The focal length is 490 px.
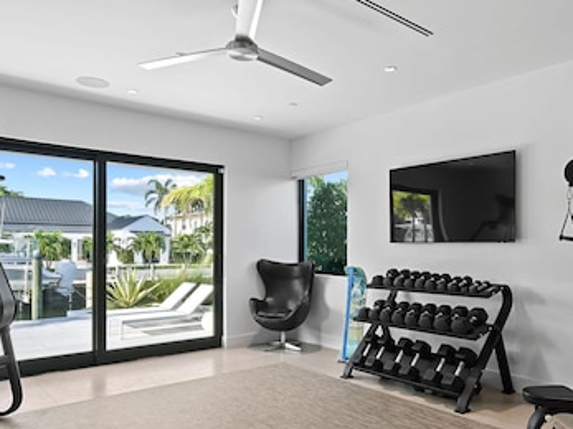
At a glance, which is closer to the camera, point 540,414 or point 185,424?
point 540,414

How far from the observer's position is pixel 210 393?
4.07 m

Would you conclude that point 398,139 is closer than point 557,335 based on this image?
No

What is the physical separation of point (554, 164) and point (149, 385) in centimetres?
400

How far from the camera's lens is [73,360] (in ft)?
16.5

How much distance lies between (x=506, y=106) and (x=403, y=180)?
4.10 ft

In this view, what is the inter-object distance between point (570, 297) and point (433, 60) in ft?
7.27

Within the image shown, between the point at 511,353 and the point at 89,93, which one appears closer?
the point at 511,353

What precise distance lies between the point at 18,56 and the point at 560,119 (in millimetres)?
4401

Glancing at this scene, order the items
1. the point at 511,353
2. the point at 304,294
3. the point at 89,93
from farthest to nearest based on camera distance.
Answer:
1. the point at 304,294
2. the point at 89,93
3. the point at 511,353

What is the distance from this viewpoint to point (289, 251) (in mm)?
6747

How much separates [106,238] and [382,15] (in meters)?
3.65

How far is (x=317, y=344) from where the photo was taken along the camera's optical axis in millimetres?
6181

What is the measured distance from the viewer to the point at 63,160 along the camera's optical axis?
17.1ft

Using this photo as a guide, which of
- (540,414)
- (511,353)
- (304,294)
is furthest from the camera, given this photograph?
(304,294)

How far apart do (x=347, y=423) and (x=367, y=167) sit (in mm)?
3162

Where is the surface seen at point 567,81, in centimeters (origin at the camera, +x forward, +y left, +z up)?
(394, -229, 107)

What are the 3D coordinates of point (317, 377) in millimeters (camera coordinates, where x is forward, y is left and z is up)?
(4552, -309, -1573)

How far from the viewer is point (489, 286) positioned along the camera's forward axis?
13.5 ft

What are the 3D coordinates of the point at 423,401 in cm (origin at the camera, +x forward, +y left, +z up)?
(379, -112, -153)

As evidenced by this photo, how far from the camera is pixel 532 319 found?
3.99 metres

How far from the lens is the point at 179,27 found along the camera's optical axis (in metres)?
3.55

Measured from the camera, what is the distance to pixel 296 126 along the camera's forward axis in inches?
242
